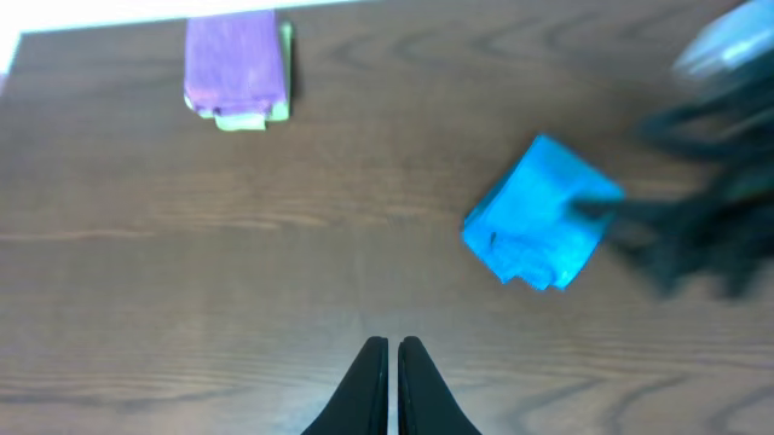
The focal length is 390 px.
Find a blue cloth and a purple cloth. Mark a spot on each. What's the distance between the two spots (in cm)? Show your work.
Blue cloth: at (527, 236), depth ≈ 40.0 cm
Purple cloth: at (235, 70), depth ≈ 47.5 cm
Gap in the image plane ≈ 38.3 cm
Depth gap = 47.5 - 40.0 = 7.5 cm
Distance = sqrt(gap in the image plane^2 + depth gap^2) = sqrt(38.3^2 + 7.5^2) = 39.0 cm
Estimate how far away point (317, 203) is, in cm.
48.3
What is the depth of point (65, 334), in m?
0.46
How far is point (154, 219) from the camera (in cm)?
49.6
